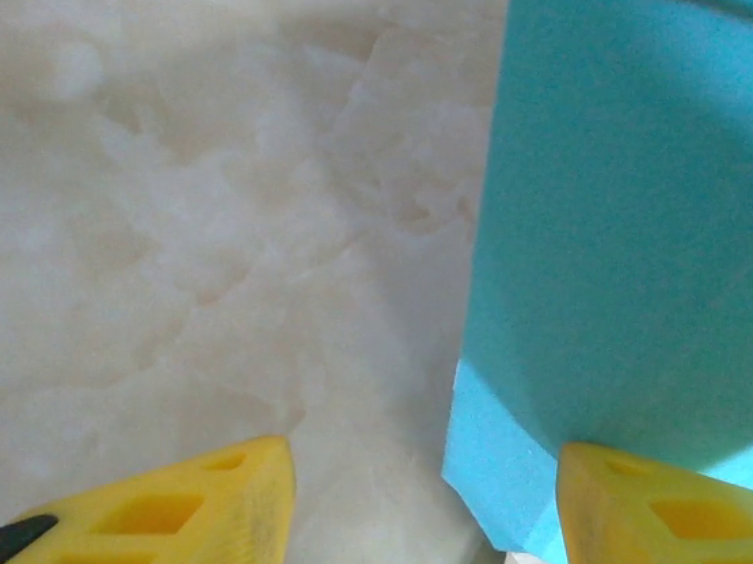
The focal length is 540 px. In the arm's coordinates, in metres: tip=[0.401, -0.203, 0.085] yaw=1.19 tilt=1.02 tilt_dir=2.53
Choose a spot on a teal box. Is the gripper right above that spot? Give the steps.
Teal box: at (668, 304)
Spot straight below the gripper: (342, 505)
Offset right in the picture ≈ 0.014 m
Offset up in the picture ≈ 0.013 m
Picture right, in the arm's axes = (cos(yaw), sin(yaw)) = (cos(1.19), sin(1.19)) = (0.372, 0.928)
Picture up, in the arm's axes = (-sin(yaw), cos(yaw)) = (-0.928, 0.372)
Move = offset right × picture right + offset up × picture up = 0.014 × (0.372, 0.928) + 0.013 × (-0.928, 0.372) = (-0.007, 0.018) m
Target = tip + move = (0.401, -0.203) + (-0.007, 0.018) = (0.394, -0.185) m
Length of the move = √((-0.007)² + 0.018²) = 0.019 m
Lined up (within 0.02 m)? 0.019 < 0.02, so yes
